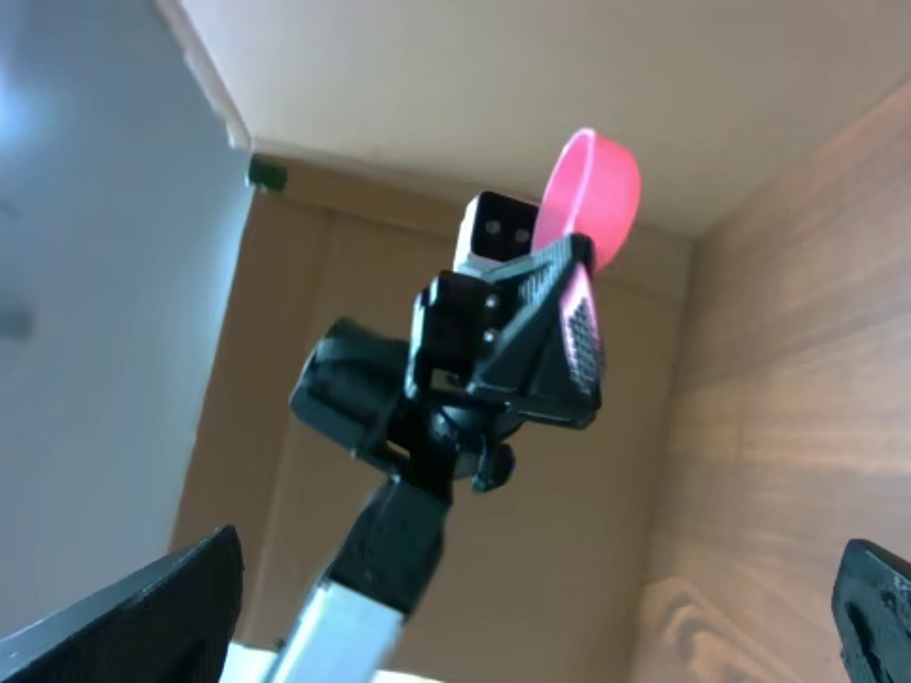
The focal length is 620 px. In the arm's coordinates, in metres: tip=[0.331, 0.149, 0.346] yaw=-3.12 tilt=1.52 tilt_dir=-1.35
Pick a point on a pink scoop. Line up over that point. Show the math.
Pink scoop: at (591, 198)
Spot straight below the gripper: right of the image
Error right in the image ≈ -0.022 m
Error up in the image ≈ 0.206 m
Image right, in the arm's axes = (cos(yaw), sin(yaw)) = (cos(-3.12), sin(-3.12)) = (-1.000, -0.022)
Image up, in the arm's axes = (-sin(yaw), cos(yaw)) = (0.022, -1.000)
Move = error right × image right + error up × image up = -0.022 × (-1.000, -0.022) + 0.206 × (0.022, -1.000) = (0.027, -0.206) m
Target = tip + move = (0.331, 0.149) + (0.027, -0.206) = (0.358, -0.057) m
Length of the move = √(0.027² + (-0.206)²) = 0.208 m
Lined up to begin with (within 0.02 m)? 0.208 ≥ 0.02, so no
